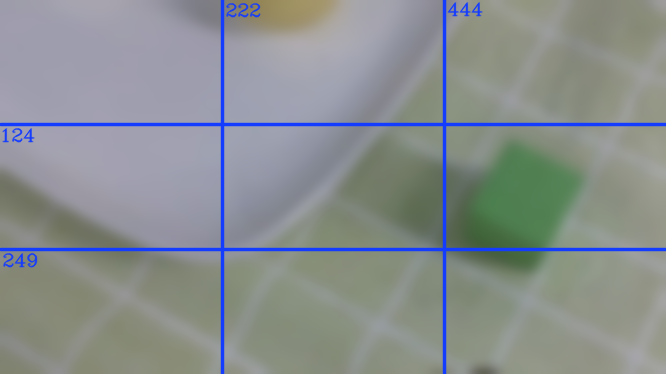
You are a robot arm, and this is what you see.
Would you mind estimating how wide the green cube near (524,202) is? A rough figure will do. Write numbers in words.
three centimetres
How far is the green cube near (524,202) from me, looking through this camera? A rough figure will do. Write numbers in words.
twenty-six centimetres
